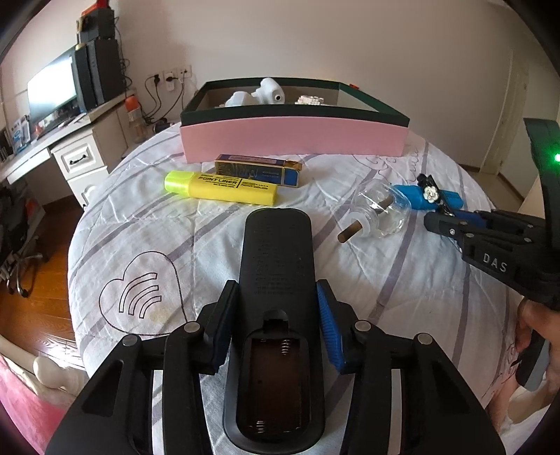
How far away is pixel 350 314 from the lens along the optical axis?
0.083 m

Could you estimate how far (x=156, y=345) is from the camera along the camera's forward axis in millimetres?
66

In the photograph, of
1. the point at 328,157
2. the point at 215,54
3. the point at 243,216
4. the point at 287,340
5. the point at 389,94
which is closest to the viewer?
the point at 287,340

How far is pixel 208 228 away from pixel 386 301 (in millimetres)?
128

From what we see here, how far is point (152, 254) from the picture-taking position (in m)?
0.131

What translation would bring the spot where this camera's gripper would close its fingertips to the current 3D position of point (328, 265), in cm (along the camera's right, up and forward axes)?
(3.4, 1.3, 0.2)

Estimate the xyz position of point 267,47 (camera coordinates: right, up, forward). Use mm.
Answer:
(-41, 1034, 894)

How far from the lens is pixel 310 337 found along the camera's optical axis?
8.9cm

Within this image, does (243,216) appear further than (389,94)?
No

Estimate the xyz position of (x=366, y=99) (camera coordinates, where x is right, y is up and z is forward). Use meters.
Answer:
(0.156, 0.222, 0.293)

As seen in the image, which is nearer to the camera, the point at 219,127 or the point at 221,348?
the point at 221,348

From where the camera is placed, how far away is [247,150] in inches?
8.63

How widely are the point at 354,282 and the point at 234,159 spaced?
14.3cm

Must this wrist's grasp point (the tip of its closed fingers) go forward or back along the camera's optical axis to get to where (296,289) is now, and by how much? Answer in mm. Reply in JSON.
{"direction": "back", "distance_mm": 25}

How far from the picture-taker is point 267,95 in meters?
0.318

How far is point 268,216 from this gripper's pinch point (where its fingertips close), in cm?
4.6

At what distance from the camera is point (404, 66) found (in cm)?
100.9

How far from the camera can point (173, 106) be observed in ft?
3.377

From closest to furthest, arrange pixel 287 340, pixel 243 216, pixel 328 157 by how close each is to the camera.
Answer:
pixel 287 340 < pixel 243 216 < pixel 328 157

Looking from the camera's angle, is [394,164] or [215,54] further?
[215,54]

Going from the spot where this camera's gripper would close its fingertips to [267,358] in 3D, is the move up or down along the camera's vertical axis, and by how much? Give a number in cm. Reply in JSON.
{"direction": "down", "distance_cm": 1.9}

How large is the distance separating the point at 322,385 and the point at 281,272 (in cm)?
6.1

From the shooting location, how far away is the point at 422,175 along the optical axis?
17.0cm

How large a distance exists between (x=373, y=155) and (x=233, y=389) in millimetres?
276

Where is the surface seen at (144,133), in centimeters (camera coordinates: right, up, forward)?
(-68.4, 51.1, 90.1)

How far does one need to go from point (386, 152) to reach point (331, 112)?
0.100m

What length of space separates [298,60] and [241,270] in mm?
1347
